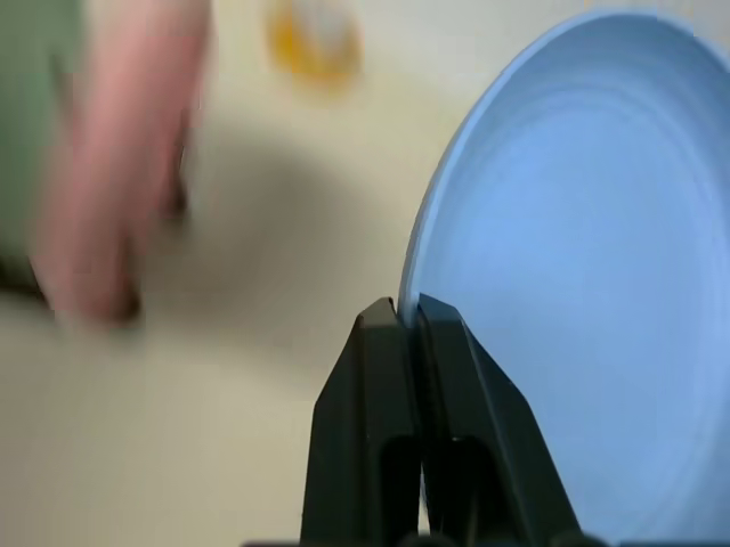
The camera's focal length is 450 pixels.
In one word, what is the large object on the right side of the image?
Plate
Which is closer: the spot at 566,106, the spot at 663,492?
The spot at 566,106
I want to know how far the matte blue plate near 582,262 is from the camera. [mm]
About 140 mm
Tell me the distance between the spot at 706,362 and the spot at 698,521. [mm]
About 55 mm
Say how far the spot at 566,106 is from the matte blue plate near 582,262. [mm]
About 47 mm
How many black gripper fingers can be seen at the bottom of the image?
Two
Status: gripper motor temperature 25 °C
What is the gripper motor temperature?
25 °C
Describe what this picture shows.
A black gripper holds a light blue plate by its rim above a pale surface, with a blurry pink object on the left and a small yellow-orange and white object near the top.
